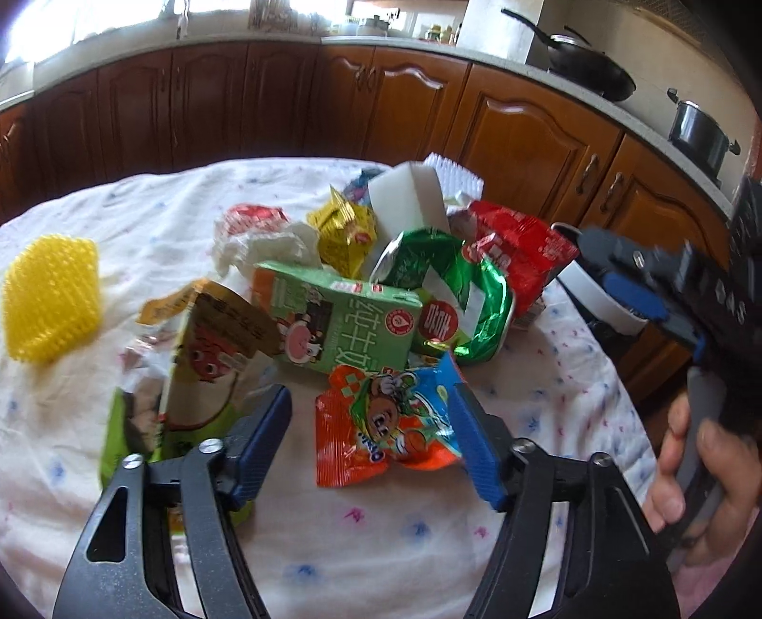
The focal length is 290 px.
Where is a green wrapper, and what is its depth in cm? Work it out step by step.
Pixel: (466, 297)
Edges: (409, 232), (486, 360)
Size in the image = sqrt((486 - 409)^2 + (360 - 232)^2) = 149 px
Real size ≈ 8.6 cm
Distance = focal length * real size / size in the image = 290 * 8.6 / 149 = 16.7 cm
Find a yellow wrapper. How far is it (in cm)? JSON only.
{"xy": [345, 226], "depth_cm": 18.3}
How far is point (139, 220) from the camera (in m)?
0.217
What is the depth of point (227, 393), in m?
0.116
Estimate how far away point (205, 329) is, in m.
0.115
